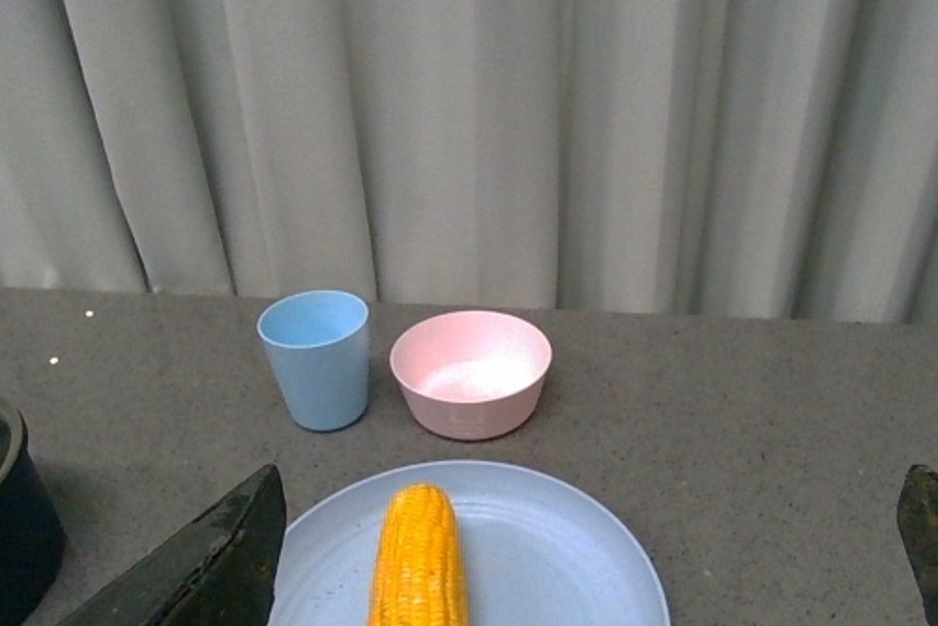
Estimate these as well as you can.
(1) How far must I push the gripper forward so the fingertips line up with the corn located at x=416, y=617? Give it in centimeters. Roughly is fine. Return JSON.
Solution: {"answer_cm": 16}
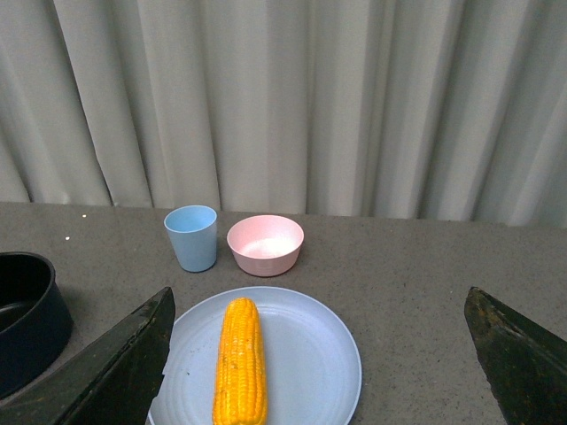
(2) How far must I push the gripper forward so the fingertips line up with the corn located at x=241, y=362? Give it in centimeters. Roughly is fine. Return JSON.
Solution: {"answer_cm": 15}
